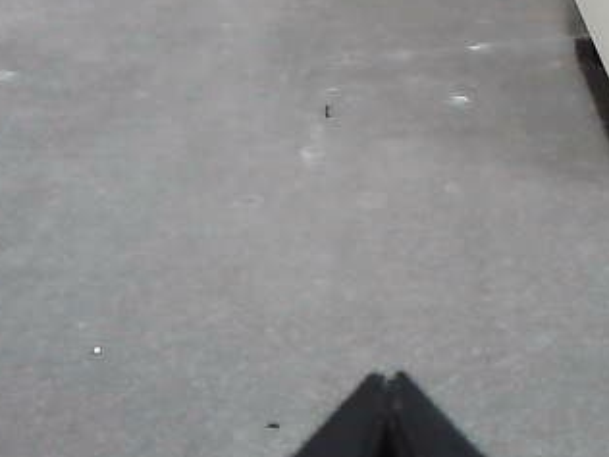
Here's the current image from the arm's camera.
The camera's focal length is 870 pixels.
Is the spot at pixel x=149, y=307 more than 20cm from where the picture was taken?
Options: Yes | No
Yes
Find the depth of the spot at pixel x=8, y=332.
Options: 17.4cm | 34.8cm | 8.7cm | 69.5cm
34.8cm
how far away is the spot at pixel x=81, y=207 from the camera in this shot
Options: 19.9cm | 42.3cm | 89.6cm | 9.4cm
42.3cm
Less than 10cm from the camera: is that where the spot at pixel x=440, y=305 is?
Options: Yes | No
No
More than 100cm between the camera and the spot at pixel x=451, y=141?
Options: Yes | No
No
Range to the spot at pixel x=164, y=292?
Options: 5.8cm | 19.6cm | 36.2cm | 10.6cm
36.2cm
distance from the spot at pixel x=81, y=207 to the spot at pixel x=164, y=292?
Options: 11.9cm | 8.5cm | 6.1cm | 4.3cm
8.5cm
